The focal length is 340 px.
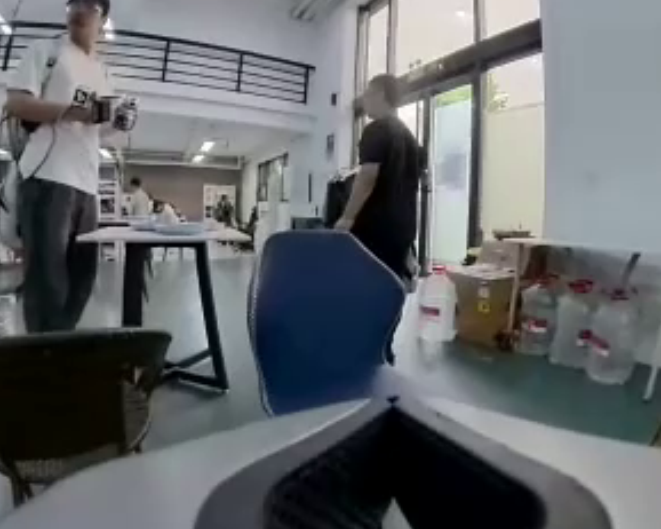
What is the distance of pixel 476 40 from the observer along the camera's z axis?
121.07 inches

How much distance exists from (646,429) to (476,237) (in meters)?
2.613

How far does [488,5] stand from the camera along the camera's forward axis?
2945 millimetres

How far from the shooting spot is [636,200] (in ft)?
5.825

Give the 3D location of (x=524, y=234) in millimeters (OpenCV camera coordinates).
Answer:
(1550, -221, 2472)

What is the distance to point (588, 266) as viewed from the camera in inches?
79.38

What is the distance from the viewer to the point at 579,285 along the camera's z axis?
5.742ft

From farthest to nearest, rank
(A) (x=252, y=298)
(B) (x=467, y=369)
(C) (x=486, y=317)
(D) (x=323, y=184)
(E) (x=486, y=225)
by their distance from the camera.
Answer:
1. (D) (x=323, y=184)
2. (E) (x=486, y=225)
3. (C) (x=486, y=317)
4. (B) (x=467, y=369)
5. (A) (x=252, y=298)

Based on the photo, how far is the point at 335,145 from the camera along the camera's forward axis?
214.68 inches

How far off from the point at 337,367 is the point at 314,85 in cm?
628.5

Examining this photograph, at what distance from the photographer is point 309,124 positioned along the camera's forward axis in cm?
624.4

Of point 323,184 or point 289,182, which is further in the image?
point 289,182

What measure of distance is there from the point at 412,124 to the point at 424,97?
0.412m

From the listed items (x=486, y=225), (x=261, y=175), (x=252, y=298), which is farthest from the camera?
(x=261, y=175)

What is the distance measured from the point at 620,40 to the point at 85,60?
128.72 inches

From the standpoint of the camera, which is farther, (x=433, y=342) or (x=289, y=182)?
(x=289, y=182)

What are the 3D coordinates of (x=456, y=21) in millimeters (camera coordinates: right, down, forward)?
(1438, -2932, 3366)

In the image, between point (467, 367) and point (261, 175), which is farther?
point (261, 175)

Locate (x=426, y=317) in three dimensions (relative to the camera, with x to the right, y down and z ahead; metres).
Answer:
(0.660, 0.376, 2.333)

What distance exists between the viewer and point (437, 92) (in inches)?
148.80

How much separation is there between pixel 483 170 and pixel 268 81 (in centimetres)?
447.2

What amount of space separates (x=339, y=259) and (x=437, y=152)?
11.516 ft

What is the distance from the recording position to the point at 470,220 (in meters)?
3.466
